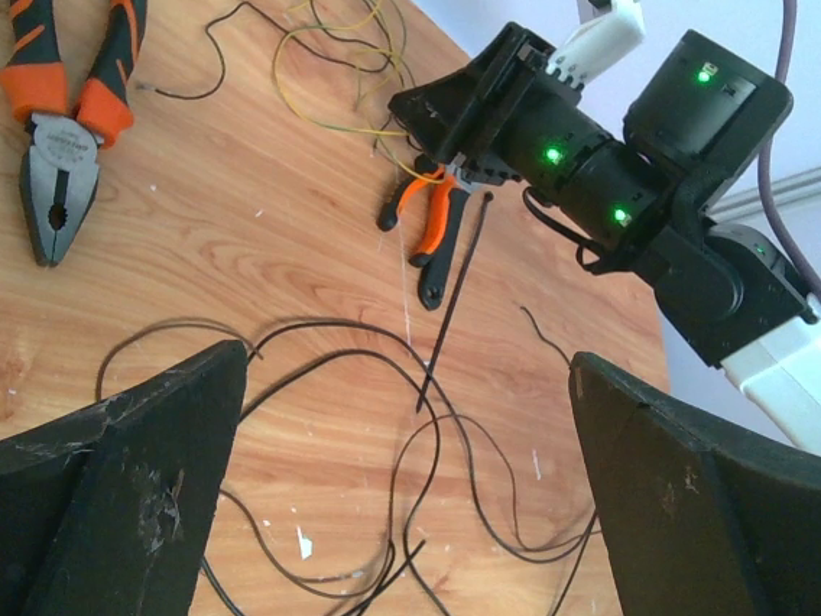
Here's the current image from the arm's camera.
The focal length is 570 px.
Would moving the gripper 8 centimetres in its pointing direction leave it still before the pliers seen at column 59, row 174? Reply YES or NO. YES
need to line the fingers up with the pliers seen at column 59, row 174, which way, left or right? left
